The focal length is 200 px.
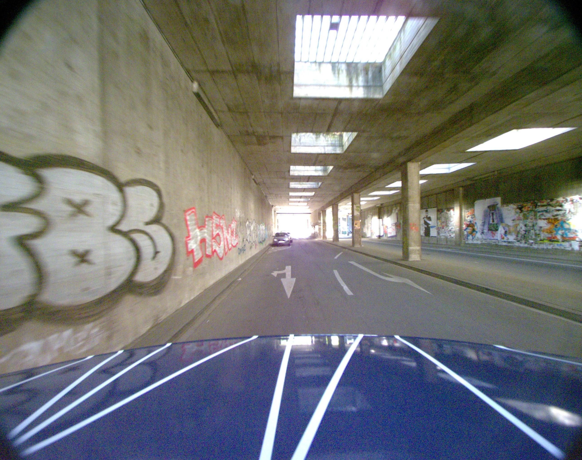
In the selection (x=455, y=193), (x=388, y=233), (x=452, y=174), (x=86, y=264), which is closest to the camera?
(x=86, y=264)

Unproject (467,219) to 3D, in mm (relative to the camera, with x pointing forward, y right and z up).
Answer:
(15296, 13094, 945)

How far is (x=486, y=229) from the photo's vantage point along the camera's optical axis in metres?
13.8

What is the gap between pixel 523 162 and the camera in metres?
10.7

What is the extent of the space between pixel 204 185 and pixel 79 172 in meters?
3.21

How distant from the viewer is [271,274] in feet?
26.0

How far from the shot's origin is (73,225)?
6.79 ft

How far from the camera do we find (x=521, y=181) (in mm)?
11664

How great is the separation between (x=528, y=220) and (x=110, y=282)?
17.8 metres

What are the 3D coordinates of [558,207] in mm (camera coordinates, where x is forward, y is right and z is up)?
(10096, 13137, 1236)

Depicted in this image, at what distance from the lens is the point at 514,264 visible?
8879 mm

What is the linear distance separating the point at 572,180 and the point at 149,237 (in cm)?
1680

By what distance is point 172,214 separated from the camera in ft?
12.6

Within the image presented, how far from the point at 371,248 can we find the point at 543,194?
31.5ft

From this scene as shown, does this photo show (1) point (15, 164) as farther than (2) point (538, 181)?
No

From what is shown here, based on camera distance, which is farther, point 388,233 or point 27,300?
point 388,233

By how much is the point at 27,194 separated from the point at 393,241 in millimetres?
26344

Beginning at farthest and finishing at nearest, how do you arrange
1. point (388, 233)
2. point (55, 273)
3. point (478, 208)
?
point (388, 233)
point (478, 208)
point (55, 273)

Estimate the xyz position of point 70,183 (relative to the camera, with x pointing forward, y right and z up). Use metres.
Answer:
(2.04, -2.21, 0.49)

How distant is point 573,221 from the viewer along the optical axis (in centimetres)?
956

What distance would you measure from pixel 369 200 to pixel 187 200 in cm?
2293

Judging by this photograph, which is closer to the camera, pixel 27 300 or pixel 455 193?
pixel 27 300

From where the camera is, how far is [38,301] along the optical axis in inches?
69.3
